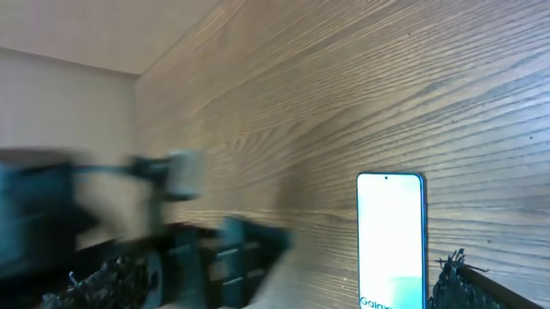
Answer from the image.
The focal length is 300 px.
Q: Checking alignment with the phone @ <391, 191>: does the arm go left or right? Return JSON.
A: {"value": "right"}
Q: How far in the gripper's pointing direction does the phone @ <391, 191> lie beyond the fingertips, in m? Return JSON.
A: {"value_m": 0.198}
